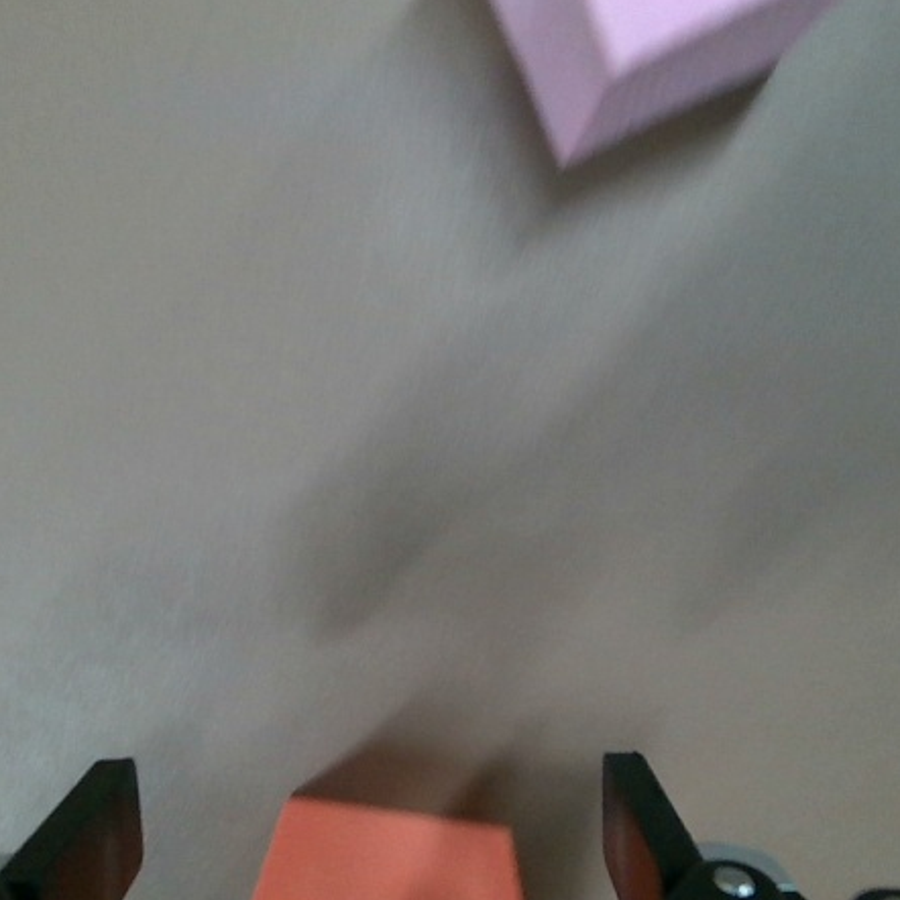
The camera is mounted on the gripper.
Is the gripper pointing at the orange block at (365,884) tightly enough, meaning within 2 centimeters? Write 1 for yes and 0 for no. 0
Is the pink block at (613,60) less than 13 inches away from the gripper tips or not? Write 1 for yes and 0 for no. 1
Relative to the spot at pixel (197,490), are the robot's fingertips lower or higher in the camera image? lower
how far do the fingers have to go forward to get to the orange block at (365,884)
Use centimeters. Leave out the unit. 1.2
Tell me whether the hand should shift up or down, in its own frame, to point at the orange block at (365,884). down
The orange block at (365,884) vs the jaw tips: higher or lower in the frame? lower
